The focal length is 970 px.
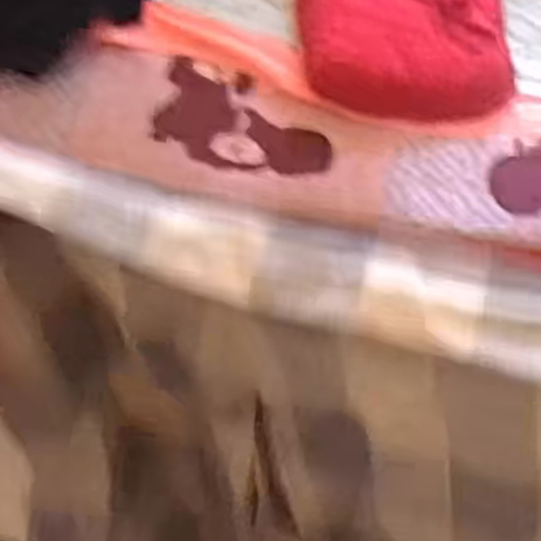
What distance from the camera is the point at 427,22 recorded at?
1.092 m

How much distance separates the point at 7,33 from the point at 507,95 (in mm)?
577

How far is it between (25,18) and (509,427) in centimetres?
91.6

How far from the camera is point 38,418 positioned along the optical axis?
1.470ft

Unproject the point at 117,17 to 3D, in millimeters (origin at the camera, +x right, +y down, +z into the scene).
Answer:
(-179, -297, 1152)

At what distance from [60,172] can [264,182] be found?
73.5 centimetres

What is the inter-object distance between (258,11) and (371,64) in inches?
7.11

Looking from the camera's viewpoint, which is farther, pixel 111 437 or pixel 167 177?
pixel 167 177

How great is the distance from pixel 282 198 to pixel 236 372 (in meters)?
0.684

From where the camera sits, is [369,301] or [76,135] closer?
[369,301]

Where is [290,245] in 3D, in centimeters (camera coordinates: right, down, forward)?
(0.7, -0.9, 33.8)

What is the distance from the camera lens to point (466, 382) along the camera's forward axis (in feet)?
1.166

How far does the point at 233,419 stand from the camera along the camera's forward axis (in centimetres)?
45.4

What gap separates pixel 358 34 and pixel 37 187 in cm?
79.1

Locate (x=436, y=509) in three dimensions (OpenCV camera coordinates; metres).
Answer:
(0.071, 0.103, 0.417)

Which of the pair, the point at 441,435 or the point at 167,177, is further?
the point at 167,177

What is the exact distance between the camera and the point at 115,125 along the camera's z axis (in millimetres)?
1121

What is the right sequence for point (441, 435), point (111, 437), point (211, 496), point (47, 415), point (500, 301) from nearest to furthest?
point (500, 301)
point (441, 435)
point (47, 415)
point (111, 437)
point (211, 496)

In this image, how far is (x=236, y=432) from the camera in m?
0.463

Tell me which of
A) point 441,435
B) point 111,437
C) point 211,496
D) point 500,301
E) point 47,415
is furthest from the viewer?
point 211,496

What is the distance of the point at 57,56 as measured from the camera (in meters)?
1.139

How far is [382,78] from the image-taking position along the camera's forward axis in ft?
3.527

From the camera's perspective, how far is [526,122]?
3.609 feet
